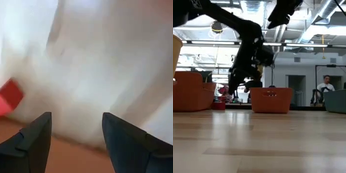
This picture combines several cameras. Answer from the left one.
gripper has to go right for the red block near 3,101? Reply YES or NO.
NO

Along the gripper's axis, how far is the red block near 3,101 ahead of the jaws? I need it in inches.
2.1 inches

